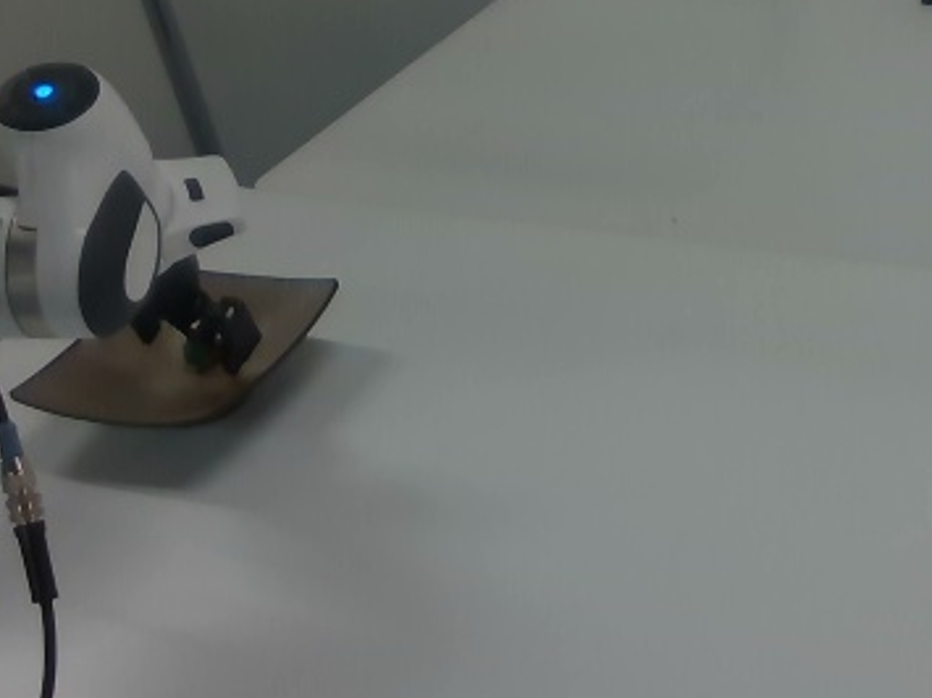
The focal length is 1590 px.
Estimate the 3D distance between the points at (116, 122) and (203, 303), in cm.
22.3
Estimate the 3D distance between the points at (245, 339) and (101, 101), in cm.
29.1
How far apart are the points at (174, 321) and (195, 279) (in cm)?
4.5
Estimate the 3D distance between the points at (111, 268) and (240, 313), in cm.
22.4
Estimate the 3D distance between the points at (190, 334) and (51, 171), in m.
0.267
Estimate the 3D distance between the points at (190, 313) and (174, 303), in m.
0.026
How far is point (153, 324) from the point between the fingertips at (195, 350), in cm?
4.2
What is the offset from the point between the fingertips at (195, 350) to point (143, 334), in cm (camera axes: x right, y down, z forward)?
-4.1, -1.3, -1.2
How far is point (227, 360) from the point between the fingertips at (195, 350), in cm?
5.1
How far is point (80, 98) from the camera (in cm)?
104.6
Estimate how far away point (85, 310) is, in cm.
103.6
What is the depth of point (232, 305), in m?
1.252
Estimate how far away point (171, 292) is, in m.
1.219
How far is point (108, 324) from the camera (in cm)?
105.9
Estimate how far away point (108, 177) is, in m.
1.062
